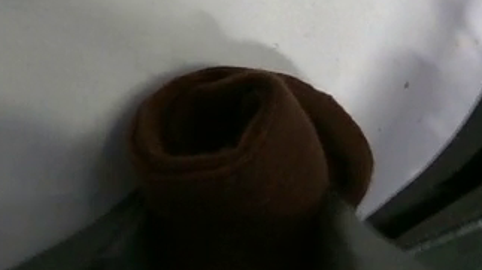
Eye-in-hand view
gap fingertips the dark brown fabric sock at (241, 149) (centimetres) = 2.9
